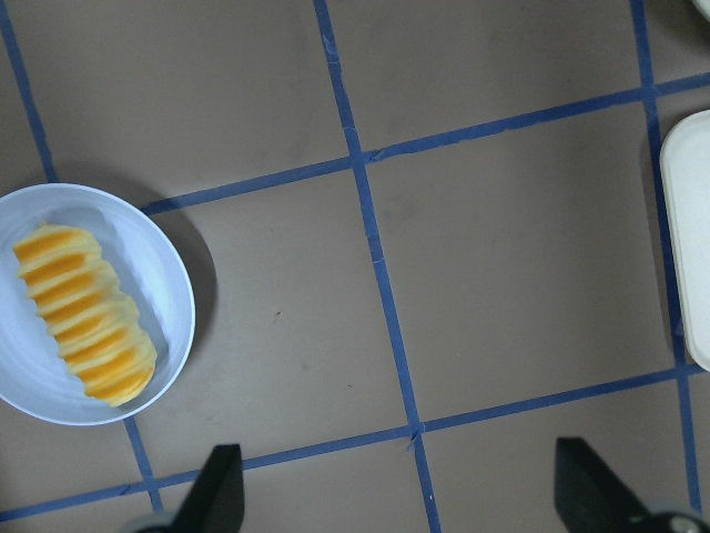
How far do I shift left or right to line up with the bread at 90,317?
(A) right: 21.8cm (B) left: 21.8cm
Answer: (B) left: 21.8cm
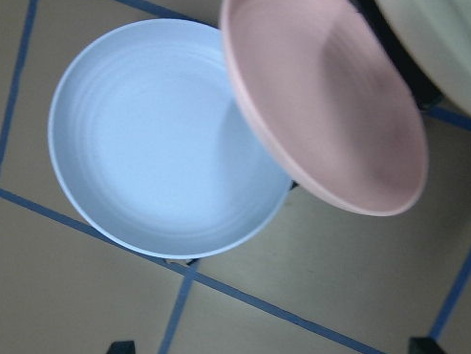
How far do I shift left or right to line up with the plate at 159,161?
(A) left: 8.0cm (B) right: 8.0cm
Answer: (A) left: 8.0cm
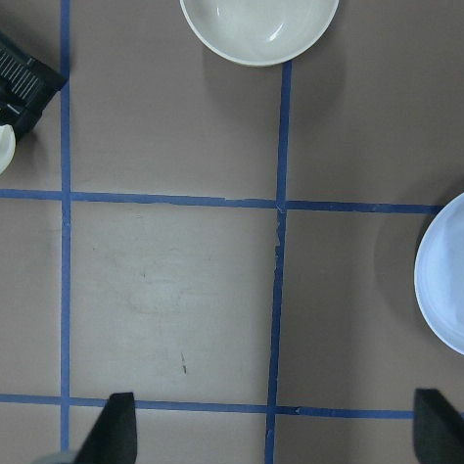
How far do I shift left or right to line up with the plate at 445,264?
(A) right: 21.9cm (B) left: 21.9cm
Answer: (A) right: 21.9cm
